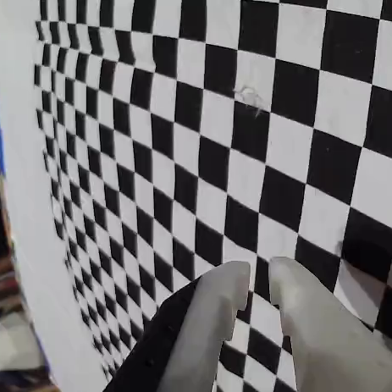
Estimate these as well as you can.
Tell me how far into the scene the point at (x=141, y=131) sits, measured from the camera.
24.4 centimeters
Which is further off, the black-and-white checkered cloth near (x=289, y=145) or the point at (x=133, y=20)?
The point at (x=133, y=20)
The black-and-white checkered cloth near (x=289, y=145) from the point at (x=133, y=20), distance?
11.8 centimeters
